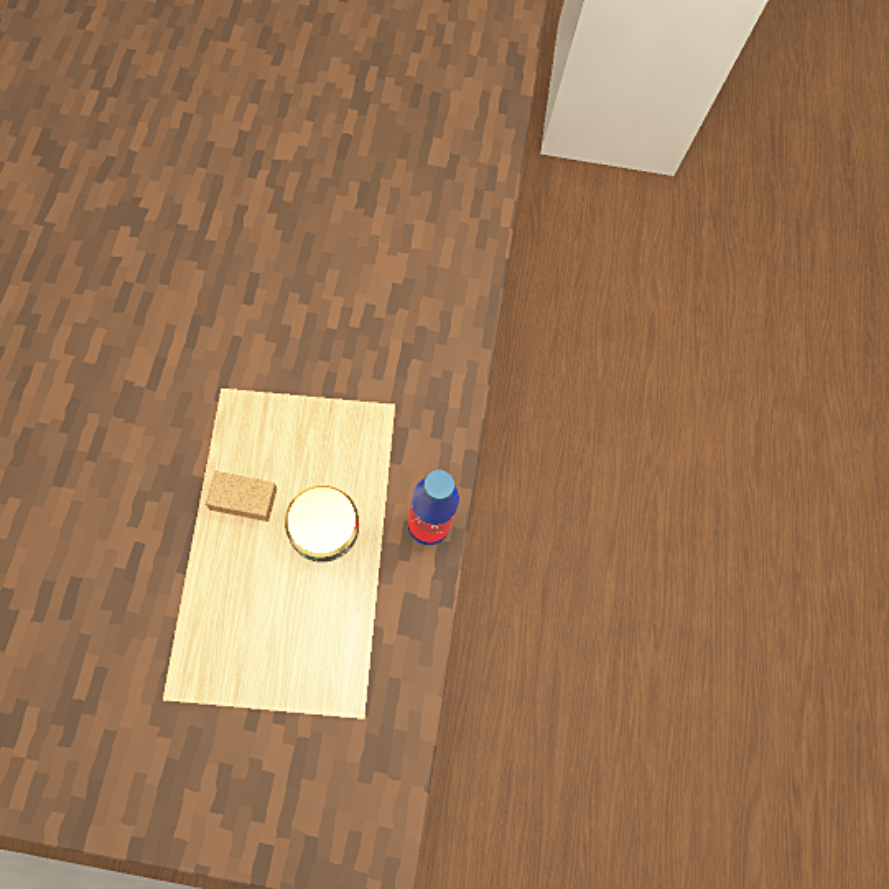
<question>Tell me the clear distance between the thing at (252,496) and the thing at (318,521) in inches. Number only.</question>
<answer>0.9</answer>
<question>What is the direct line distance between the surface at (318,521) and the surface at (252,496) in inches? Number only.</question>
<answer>3.3</answer>
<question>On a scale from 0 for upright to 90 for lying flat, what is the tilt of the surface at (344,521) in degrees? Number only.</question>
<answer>90</answer>
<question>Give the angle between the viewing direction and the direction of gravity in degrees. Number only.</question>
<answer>21</answer>
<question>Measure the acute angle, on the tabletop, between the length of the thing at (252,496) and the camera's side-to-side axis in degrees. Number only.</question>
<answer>10</answer>
